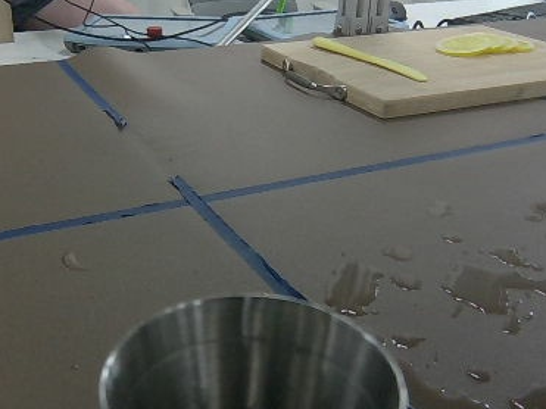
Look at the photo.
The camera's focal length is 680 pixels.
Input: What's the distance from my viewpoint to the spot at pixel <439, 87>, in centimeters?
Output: 64.1 cm.
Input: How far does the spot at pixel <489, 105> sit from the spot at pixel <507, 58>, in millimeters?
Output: 130 mm.
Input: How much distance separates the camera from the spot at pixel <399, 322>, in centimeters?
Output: 33.1 cm.
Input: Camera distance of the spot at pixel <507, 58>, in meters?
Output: 0.753 m.
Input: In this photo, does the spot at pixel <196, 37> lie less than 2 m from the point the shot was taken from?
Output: Yes.
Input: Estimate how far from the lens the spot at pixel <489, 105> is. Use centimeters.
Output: 65.1 cm.
